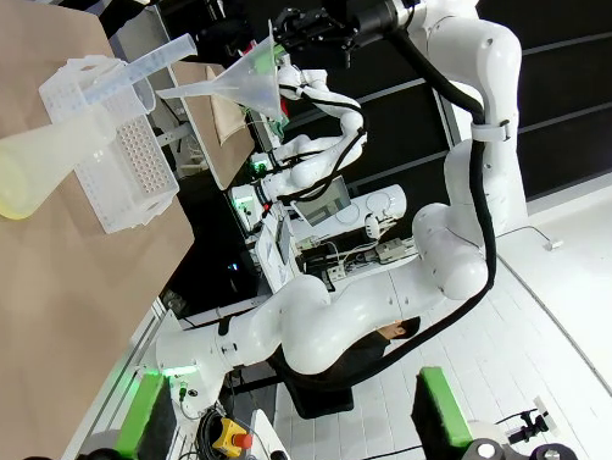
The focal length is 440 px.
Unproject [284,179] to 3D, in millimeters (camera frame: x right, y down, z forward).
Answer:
(-96, -227, 1988)

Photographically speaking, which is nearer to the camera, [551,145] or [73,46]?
[73,46]

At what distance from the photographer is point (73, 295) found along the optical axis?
52.6 cm

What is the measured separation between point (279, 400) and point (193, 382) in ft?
8.900

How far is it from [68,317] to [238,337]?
436 mm

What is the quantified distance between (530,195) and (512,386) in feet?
9.642

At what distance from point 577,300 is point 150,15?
5.132m

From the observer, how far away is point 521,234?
14.885 feet

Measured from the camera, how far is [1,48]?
1.632 feet

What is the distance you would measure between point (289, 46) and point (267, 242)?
1745mm

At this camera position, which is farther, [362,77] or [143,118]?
[362,77]

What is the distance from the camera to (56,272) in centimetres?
50.9

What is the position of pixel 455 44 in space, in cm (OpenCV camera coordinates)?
(19.2, -24.0, 51.3)

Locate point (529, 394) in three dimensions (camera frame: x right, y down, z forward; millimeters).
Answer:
(1545, 1103, 2607)

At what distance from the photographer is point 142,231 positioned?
789 millimetres

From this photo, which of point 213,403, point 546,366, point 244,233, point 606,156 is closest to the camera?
point 213,403

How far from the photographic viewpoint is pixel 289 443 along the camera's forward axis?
114.93 inches

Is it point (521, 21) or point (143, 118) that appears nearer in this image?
point (143, 118)

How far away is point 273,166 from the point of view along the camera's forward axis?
270.0 centimetres

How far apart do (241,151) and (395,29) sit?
6.688 feet

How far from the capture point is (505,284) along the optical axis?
3.834m

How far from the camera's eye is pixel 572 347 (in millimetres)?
2794

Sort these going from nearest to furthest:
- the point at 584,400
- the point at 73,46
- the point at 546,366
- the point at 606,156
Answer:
the point at 73,46, the point at 584,400, the point at 546,366, the point at 606,156
